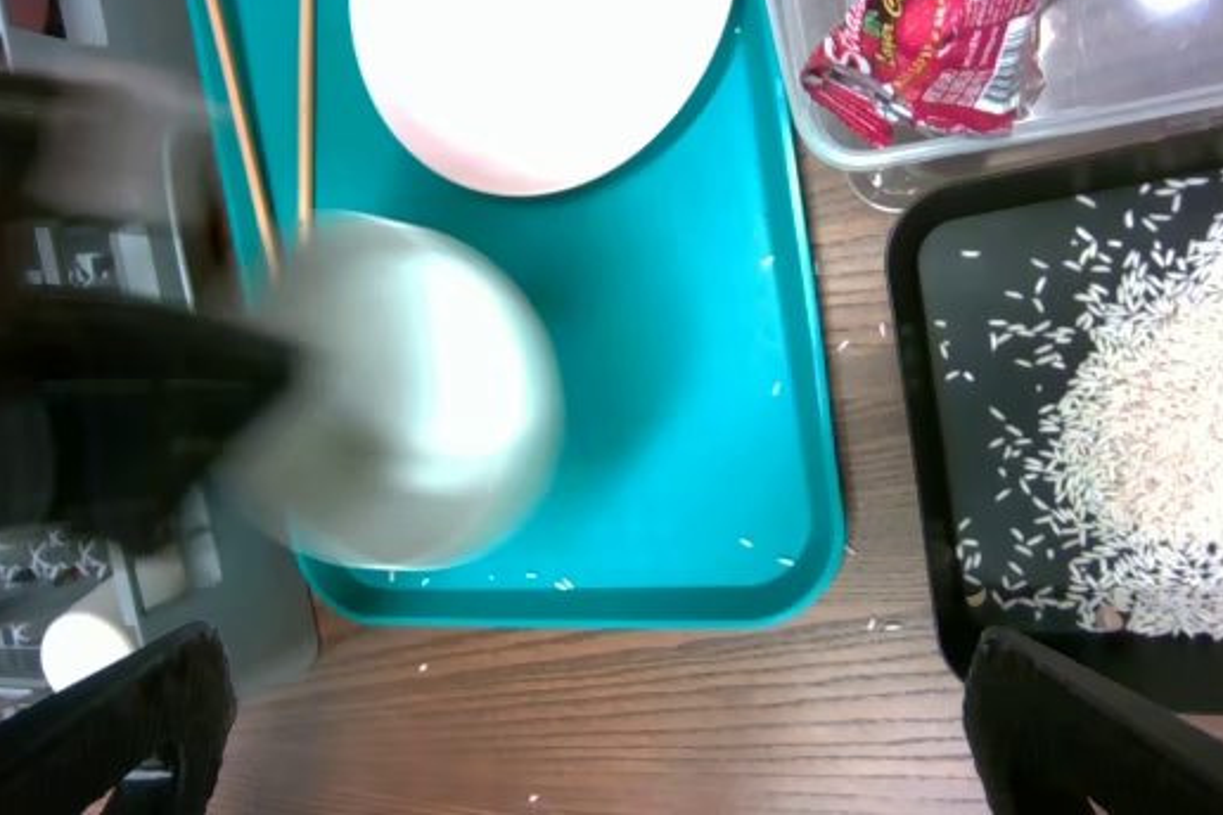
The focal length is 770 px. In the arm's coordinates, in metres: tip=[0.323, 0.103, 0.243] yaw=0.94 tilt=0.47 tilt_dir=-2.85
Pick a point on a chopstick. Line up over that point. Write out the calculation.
Chopstick: pixel (226, 43)
Where the gripper would land: (818, 391)
Error right in the picture ~ -0.313 m
Error up in the picture ~ 0.167 m
Picture right, in the arm's axes = (cos(yaw), sin(yaw)) = (cos(0.94), sin(0.94)) = (0.590, 0.808)
Picture up, in the arm's axes = (-sin(yaw), cos(yaw)) = (-0.808, 0.590)
Move = error right * picture right + error up * picture up = -0.313 * (0.590, 0.808) + 0.167 * (-0.808, 0.590) = (-0.320, -0.154) m
New position = tip + move = (0.323, 0.103) + (-0.320, -0.154) = (0.003, -0.051) m
Length of the move = sqrt((-0.320)**2 + (-0.154)**2) = 0.355 m
Already lined up (within 0.02 m)? 0.355 >= 0.02, so no
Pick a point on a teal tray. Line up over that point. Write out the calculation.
Teal tray: pixel (683, 522)
Where the gripper would land: (818, 391)
Error right in the picture ~ -0.057 m
Error up in the picture ~ -0.065 m
Picture right, in the arm's axes = (cos(yaw), sin(yaw)) = (cos(0.94), sin(0.94)) = (0.590, 0.808)
Picture up, in the arm's axes = (-sin(yaw), cos(yaw)) = (-0.808, 0.590)
Move = error right * picture right + error up * picture up = -0.057 * (0.590, 0.808) + (-0.065) * (-0.808, 0.590) = (0.019, -0.084) m
New position = tip + move = (0.323, 0.103) + (0.019, -0.084) = (0.342, 0.019) m
Length of the move = sqrt(0.019**2 + (-0.084)**2) = 0.086 m
Already lined up (within 0.02 m)? 0.086 >= 0.02, so no
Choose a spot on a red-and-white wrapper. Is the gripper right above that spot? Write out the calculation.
Red-and-white wrapper: pixel (920, 65)
Where the gripper would land: (818, 391)
Error right in the picture ~ 0.032 m
Error up in the picture ~ 0.106 m
Picture right, in the arm's axes = (cos(yaw), sin(yaw)) = (cos(0.94), sin(0.94)) = (0.590, 0.808)
Picture up, in the arm's axes = (-sin(yaw), cos(yaw)) = (-0.808, 0.590)
Move = error right * picture right + error up * picture up = 0.032 * (0.590, 0.808) + 0.106 * (-0.808, 0.590) = (-0.067, 0.088) m
New position = tip + move = (0.323, 0.103) + (-0.067, 0.088) = (0.256, 0.191) m
Length of the move = sqrt((-0.067)**2 + 0.088**2) = 0.111 m
Lined up (within 0.02 m)? 0.111 >= 0.02, so no
